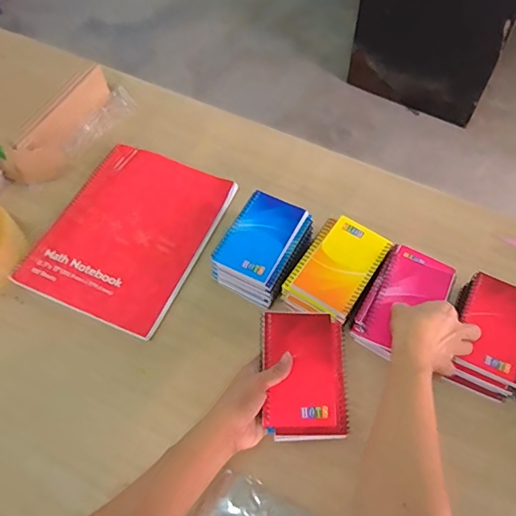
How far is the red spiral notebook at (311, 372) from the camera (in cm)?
54.5
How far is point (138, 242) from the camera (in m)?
0.669
